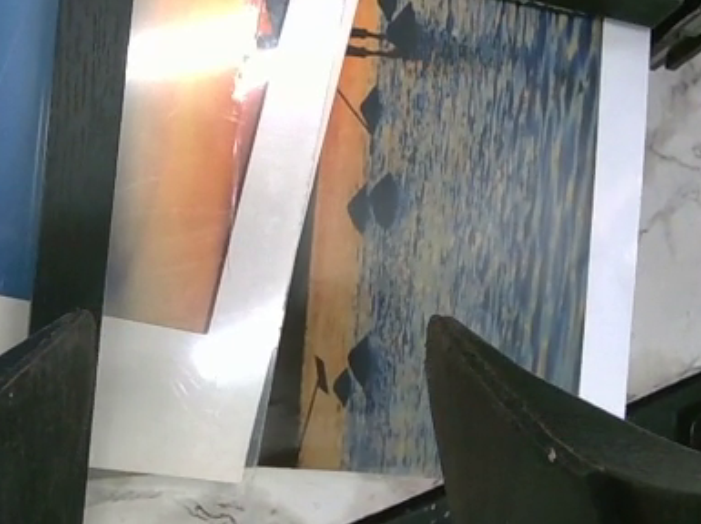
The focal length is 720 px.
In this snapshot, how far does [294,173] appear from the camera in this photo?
25.7 centimetres

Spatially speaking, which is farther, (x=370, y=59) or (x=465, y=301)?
(x=465, y=301)

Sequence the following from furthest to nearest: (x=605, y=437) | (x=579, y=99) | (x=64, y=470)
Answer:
1. (x=579, y=99)
2. (x=64, y=470)
3. (x=605, y=437)

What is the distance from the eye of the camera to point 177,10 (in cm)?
23.0

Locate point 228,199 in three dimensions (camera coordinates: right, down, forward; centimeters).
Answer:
(-4.3, -2.2, 24.6)

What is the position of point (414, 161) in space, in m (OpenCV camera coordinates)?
(0.024, -0.040, 0.282)

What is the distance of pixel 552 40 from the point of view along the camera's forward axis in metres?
0.293

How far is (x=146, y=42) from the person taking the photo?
226 mm

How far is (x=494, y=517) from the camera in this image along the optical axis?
0.103 meters

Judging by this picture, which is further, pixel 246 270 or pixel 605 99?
pixel 605 99

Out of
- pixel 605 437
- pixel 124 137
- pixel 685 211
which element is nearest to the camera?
pixel 605 437

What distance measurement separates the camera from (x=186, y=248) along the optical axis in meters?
0.240

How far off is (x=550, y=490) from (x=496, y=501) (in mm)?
22

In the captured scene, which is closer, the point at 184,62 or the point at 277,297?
the point at 184,62

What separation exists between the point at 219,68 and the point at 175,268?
0.229 ft

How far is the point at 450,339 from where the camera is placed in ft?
0.432

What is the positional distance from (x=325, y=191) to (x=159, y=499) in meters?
0.124

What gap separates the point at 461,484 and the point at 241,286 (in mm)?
145

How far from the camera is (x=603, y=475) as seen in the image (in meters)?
0.071

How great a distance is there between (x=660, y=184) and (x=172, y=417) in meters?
0.260

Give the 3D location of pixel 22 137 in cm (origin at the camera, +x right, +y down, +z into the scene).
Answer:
(-10.1, -3.8, 21.0)

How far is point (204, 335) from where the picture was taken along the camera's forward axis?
24.6 cm

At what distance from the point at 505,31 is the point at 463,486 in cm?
21.9
